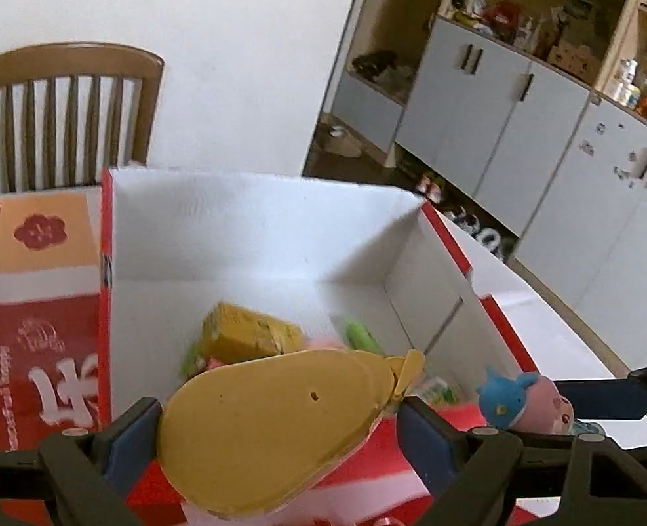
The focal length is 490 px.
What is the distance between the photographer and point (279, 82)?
1299mm

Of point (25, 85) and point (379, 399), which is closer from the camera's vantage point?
point (379, 399)

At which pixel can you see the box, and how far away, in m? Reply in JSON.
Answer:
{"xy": [259, 245], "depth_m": 0.419}

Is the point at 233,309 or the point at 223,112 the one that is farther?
the point at 223,112

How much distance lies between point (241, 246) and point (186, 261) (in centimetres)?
4.9

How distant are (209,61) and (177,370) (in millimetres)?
1010

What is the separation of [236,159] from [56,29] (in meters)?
0.649

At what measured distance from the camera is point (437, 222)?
422mm

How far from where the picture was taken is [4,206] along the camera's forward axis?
1.416 feet

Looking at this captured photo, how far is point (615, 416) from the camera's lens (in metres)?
0.187

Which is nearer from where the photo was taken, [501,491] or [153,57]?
[501,491]

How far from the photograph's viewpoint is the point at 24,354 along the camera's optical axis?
0.308 metres

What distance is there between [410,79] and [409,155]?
1.534 feet

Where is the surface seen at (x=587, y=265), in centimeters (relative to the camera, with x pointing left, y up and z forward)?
(-117.1, 0.3, 195.3)

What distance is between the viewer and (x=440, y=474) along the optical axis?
109 millimetres

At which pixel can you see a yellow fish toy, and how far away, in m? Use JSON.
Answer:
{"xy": [266, 435], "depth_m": 0.134}

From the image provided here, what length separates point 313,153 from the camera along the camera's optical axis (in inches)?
110.76

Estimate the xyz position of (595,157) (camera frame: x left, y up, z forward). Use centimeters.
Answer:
(-117.8, 46.0, 184.9)

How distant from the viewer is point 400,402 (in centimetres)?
14.6

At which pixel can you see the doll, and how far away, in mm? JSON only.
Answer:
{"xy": [535, 403], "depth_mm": 176}
